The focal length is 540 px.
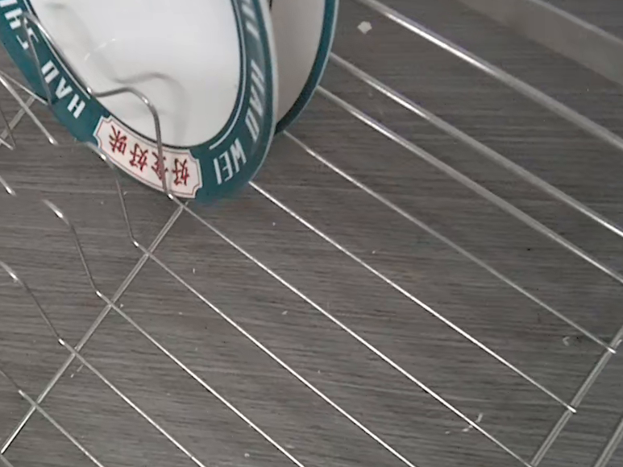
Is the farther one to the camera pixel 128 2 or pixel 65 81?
pixel 65 81

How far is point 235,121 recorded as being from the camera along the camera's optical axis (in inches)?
8.88

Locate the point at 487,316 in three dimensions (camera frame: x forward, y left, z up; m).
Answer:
(0.304, -0.083, -0.041)

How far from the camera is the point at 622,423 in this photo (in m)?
0.294

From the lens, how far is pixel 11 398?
262 mm

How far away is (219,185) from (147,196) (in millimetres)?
75

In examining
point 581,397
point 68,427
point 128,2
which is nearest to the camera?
point 128,2

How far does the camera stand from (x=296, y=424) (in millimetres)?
277

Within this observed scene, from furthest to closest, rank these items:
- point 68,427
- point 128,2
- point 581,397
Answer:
point 581,397, point 68,427, point 128,2

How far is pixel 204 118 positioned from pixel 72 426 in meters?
0.165

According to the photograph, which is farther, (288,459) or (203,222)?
(203,222)

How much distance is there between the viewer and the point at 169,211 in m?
0.302

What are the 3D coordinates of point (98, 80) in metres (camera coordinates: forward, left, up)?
(0.266, 0.108, 0.074)

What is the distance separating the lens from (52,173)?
0.989 feet

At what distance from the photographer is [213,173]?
249mm

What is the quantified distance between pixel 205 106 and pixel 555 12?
21.6 cm

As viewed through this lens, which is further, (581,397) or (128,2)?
(581,397)

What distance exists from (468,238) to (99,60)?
20.7cm

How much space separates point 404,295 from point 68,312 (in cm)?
18.0

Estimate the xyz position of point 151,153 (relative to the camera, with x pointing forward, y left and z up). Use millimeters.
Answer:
(275, 83, 39)

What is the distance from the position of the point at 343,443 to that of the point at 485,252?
117 mm

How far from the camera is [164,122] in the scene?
259 mm

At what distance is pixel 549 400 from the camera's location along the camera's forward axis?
0.968 ft
